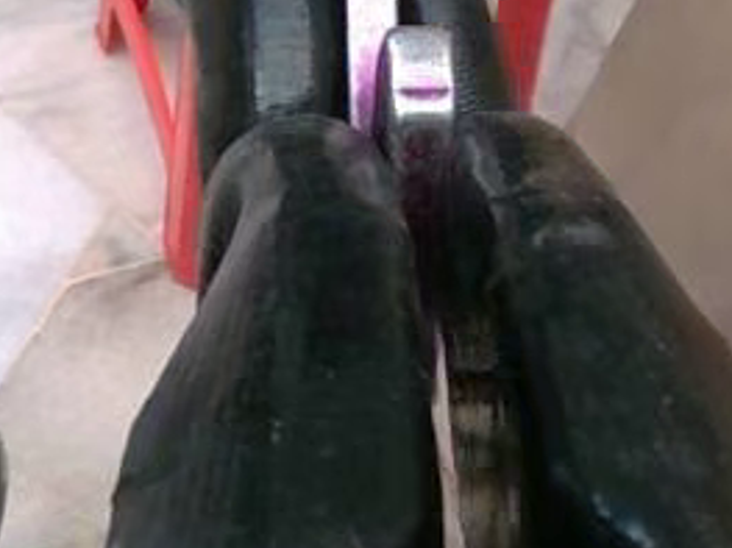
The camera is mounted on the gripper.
> From where the camera stands, is point <530, 171> or point <235, 121> closer?
point <530, 171>
> Camera-to-point <260, 109> range? (in cm) A rough figure will do.
around 10 cm
> Of the two, point <449, 176> and point <134, 504>, which is closest to the camera?
point <134, 504>
> how far away is point <73, 312> from the camera in this shot
(in cm) A rough figure will do.
around 94 cm
> what depth is point <107, 260> at
(in cm) A rough figure will do.
around 97 cm
> If I drew a straight line from point <260, 109> to point <107, 260>, how long would it be? (in cm) A rough figure will do.
around 89 cm
